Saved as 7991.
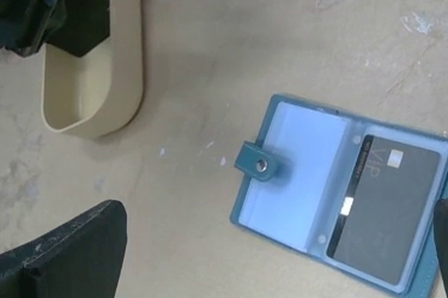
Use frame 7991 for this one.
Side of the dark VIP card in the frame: right.
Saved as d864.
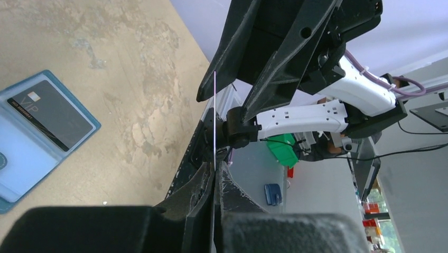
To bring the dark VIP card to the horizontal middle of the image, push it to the right.
